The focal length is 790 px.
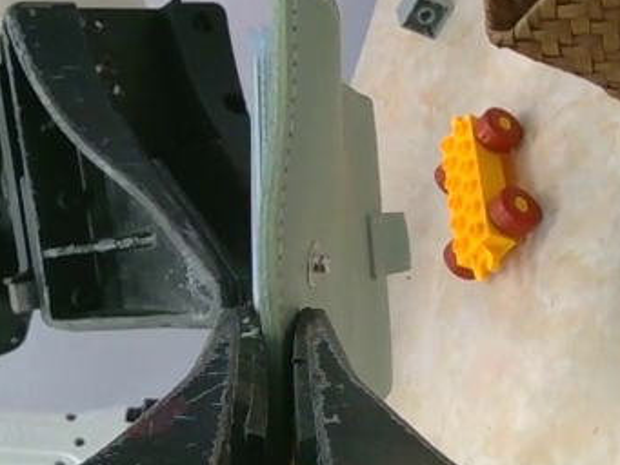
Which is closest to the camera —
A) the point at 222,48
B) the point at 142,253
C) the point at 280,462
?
the point at 280,462

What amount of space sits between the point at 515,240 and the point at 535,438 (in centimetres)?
10.8

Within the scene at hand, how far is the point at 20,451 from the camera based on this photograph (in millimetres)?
500

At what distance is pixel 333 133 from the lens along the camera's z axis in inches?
5.81

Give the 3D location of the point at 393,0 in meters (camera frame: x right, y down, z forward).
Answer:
(0.081, -0.225, 0.757)

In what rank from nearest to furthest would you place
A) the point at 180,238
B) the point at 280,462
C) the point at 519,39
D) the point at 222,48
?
the point at 280,462
the point at 180,238
the point at 222,48
the point at 519,39

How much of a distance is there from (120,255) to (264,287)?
0.368 ft

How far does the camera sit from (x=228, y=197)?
23.0 cm

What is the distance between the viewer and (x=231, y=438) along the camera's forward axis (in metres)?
0.086

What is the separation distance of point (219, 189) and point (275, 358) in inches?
4.73

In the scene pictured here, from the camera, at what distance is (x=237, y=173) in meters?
0.228

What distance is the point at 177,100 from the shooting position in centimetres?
25.5

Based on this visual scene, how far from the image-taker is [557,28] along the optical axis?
35.4 cm

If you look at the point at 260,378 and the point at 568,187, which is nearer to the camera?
the point at 260,378

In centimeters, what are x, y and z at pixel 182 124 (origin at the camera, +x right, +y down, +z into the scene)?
(-4.1, -3.5, 25.2)

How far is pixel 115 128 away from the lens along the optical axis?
22.4cm

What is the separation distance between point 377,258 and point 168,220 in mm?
56

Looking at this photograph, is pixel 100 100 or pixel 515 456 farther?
pixel 515 456

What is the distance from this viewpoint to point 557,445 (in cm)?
37.9

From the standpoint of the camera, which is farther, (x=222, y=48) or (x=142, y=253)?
(x=222, y=48)

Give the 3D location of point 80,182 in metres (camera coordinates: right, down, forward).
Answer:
(-0.071, -0.016, 0.244)

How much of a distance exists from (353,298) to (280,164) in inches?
1.85

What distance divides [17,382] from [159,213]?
68.5 cm
